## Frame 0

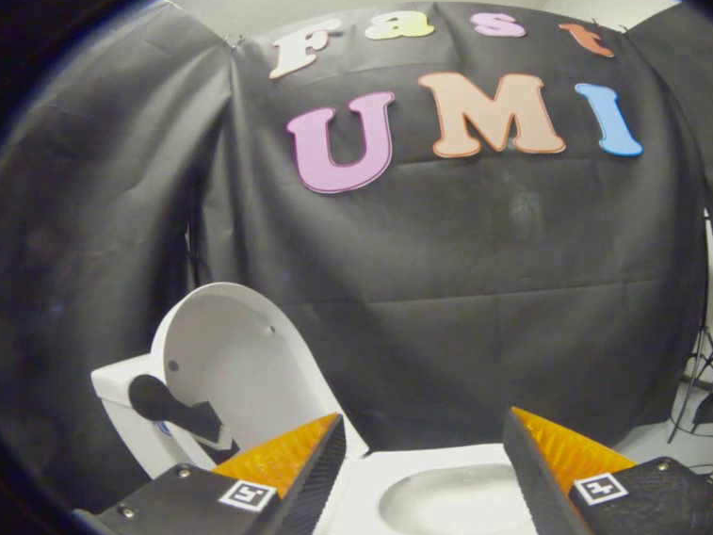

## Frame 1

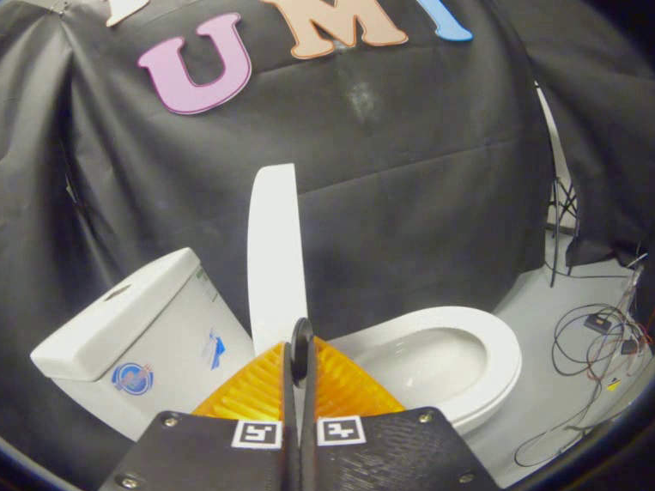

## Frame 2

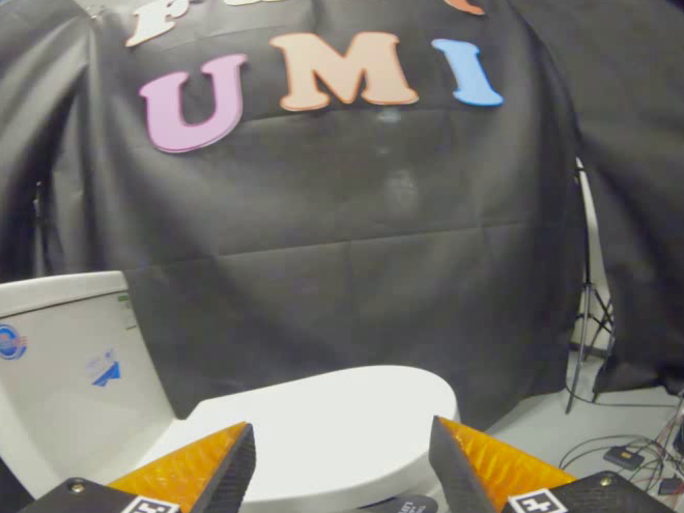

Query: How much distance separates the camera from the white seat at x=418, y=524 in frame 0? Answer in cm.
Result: 32.2
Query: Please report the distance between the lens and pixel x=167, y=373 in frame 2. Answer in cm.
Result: 77.3
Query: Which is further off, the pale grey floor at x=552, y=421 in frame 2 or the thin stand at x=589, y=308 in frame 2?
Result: thin stand
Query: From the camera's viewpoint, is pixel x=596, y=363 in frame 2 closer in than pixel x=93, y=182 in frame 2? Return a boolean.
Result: False
